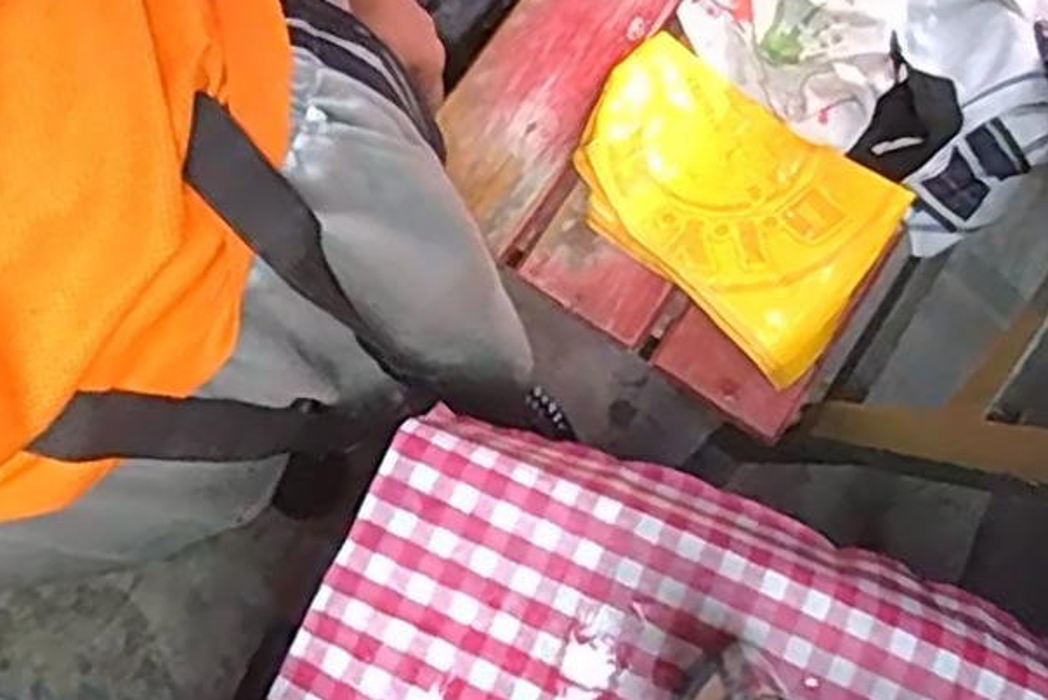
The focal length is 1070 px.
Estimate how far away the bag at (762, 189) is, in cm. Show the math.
Endpoints: (589, 116), (857, 291)
Actual size ≈ 24.7 cm
Size in the image = sqrt((857 - 589)^2 + (291 - 116)^2) = 320 px
Distance from the camera = focal length * actual size / size in the image = 1070 * 24.7 / 320 = 82.6 cm
